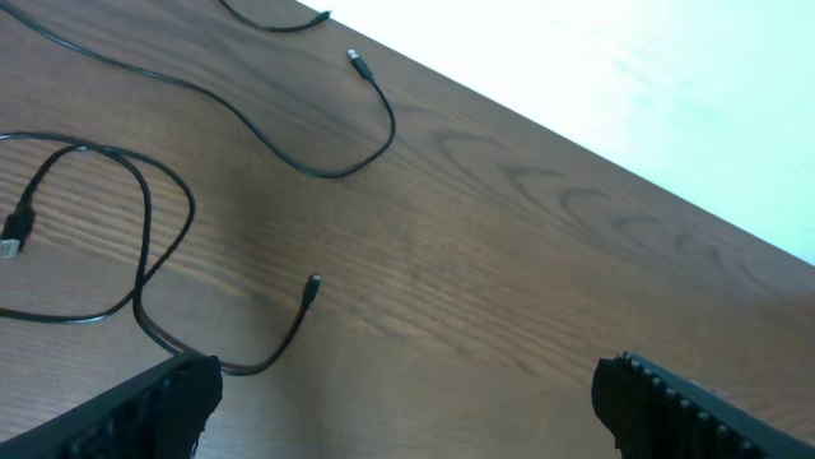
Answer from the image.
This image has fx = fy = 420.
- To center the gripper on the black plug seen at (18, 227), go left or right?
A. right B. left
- B
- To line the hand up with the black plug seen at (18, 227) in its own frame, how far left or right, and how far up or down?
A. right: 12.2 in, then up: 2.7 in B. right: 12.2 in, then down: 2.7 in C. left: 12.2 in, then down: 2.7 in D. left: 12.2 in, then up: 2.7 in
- C
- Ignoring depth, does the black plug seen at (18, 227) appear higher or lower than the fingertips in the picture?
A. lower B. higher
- B
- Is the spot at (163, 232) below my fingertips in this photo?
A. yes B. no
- B
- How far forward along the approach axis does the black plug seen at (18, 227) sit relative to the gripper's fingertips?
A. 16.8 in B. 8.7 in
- B
